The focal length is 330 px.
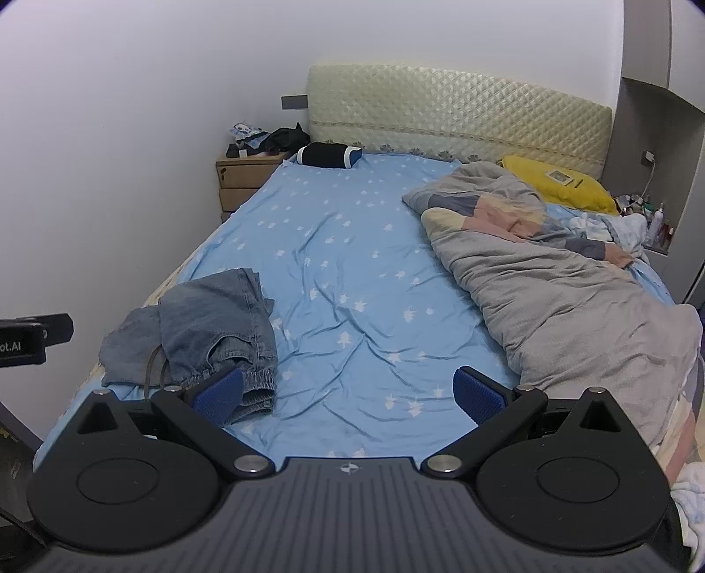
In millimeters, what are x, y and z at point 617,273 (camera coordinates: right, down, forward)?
(703, -38, 667)

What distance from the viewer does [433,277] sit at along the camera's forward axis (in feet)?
2.754

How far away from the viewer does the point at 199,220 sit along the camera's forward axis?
1.592 meters

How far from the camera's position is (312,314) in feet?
2.428

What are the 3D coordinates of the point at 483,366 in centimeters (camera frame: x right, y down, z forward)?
(26.2, 15.9, 61.3)

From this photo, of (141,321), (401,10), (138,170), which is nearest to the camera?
(141,321)

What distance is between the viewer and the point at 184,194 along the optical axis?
4.676 feet

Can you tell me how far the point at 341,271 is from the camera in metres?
0.867

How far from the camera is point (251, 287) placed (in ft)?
2.339

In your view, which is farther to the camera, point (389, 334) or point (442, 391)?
point (389, 334)

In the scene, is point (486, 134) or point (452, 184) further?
point (486, 134)

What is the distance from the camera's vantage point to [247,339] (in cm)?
60.6

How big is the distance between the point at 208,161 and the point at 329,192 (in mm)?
785

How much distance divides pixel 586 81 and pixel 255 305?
1983 millimetres

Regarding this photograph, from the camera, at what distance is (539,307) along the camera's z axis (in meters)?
0.574

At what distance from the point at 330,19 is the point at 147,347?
1793 mm

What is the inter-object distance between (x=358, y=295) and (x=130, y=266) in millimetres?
1025

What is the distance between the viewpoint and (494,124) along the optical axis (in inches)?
57.26

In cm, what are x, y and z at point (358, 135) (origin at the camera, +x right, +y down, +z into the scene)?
(3.0, -83.8, 166.9)

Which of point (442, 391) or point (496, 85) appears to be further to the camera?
point (496, 85)

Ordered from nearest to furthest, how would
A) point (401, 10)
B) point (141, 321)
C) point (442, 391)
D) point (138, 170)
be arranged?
1. point (442, 391)
2. point (141, 321)
3. point (138, 170)
4. point (401, 10)

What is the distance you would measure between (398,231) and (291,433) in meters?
0.711

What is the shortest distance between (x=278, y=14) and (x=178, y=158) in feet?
3.362
